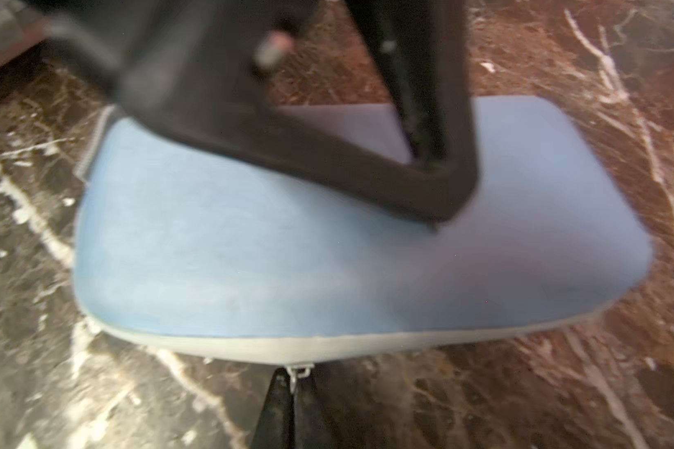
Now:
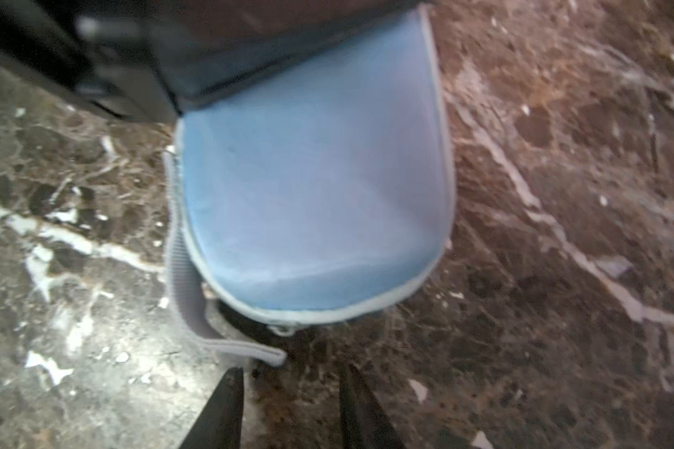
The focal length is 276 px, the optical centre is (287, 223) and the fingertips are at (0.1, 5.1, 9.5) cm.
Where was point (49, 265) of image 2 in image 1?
[93, 339]
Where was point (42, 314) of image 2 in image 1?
[60, 392]
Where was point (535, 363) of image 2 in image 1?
out of view
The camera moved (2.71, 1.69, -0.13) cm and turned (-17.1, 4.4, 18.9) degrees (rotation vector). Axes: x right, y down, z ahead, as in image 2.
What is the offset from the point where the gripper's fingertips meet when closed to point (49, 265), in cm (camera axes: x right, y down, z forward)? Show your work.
In image 1: (93, 339)
Lens distortion: small
Corrected for the turn = (93, 339) rotated by (17.1, -4.4, -18.9) degrees = (116, 310)
Disparity in x = 116 - 49 = 67 px
Pixels from centre = 116 - 287 = -171 px
Depth = (focal length * move right - pixels from centre * move ahead) / disparity = (276 * 2.71 - (-171) * (-0.13)) / 67 = (747.96 - 22.23) / 67 = 725.73 / 67 = 10.8 cm
Right of the camera = (x - centre x) * depth / focal length = (49 - 287) * 10.8 / 276 = -9.3 cm
Down from the camera = (y - centre y) * depth / focal length = (265 - 223) * 10.8 / 276 = 1.6 cm
From the fingertips = (right, down, depth) - fingertips = (-9.3, 1.6, 10.8) - (0.1, 5.1, 9.5) = (-9.4, -3.5, 1.3) cm
Is that point where the fingertips would close? no
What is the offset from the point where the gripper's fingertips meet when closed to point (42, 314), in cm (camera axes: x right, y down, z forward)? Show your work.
In image 1: (60, 392)
Lens distortion: small
Corrected for the turn = (60, 392) rotated by (17.1, -4.4, -18.9) degrees = (111, 359)
Disparity in x = 111 - 42 = 69 px
Pixels from centre = 111 - 287 = -176 px
Depth = (focal length * move right - pixels from centre * move ahead) / disparity = (276 * 2.71 - (-176) * (-0.13)) / 69 = (747.96 - 22.88) / 69 = 725.08 / 69 = 10.5 cm
Right of the camera: about -9.4 cm
Down from the camera: about 3.2 cm
From the fingertips = (right, down, depth) - fingertips = (-9.4, 3.2, 10.5) - (0.1, 5.1, 9.5) = (-9.5, -1.9, 1.0) cm
Is that point where the fingertips would close? no
